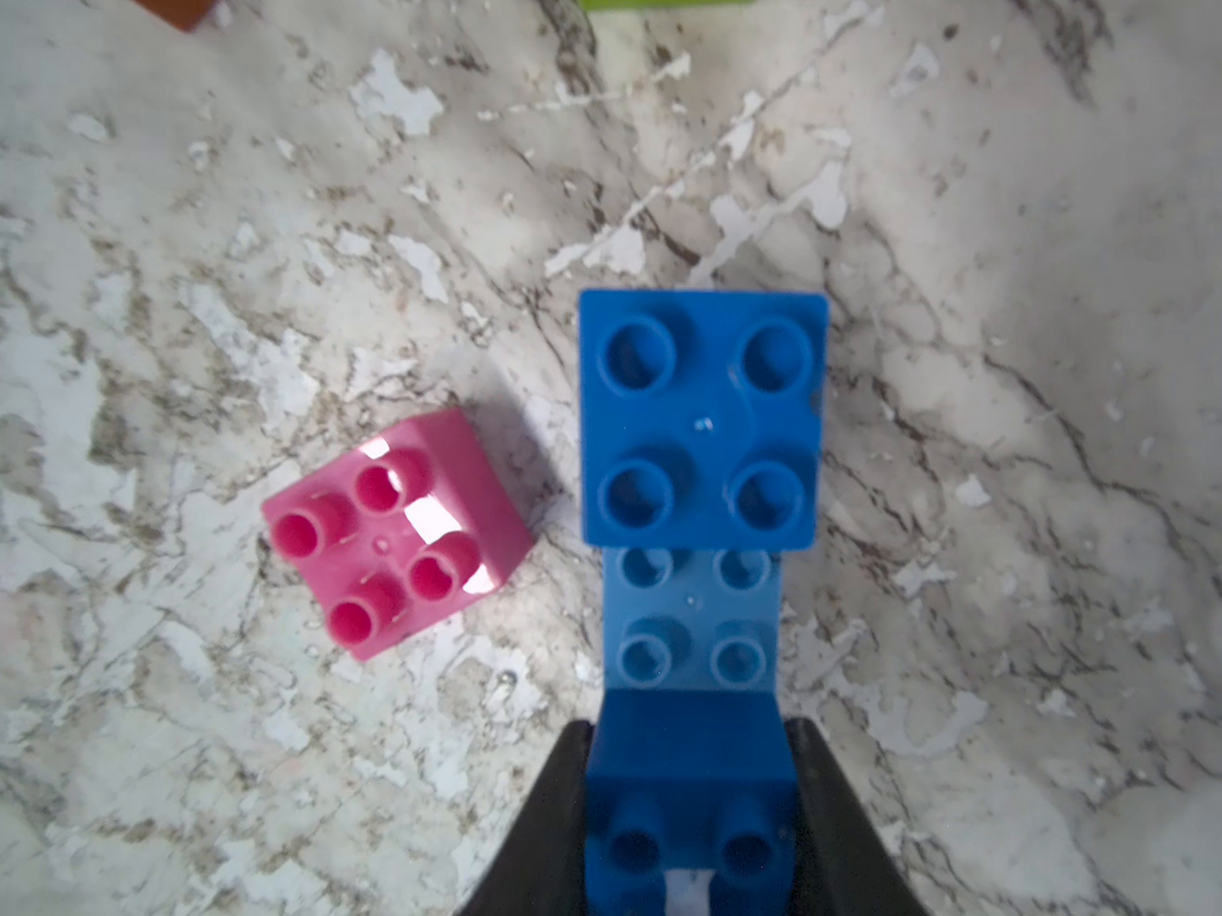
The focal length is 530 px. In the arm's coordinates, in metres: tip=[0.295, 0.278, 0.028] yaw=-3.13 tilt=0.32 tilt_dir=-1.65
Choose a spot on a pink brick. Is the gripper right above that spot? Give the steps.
Pink brick: at (400, 534)
Where the gripper would land: (679, 757)
Gap right in the picture ≈ -0.049 m
Gap up in the picture ≈ 0.037 m
Picture right, in the arm's axes = (cos(yaw), sin(yaw)) = (cos(-3.13), sin(-3.13)) = (-1.000, -0.012)
Picture up, in the arm's axes = (-sin(yaw), cos(yaw)) = (0.012, -1.000)
Move = gap right * picture right + gap up * picture up = -0.049 * (-1.000, -0.012) + 0.037 * (0.012, -1.000) = (0.049, -0.036) m
Goal = tip + move = (0.295, 0.278) + (0.049, -0.036) = (0.344, 0.242) m
Distance to move = sqrt(0.049^2 + (-0.036)^2) = 0.061 m
Lined up (within 0.02 m)? 0.061 >= 0.02, so no
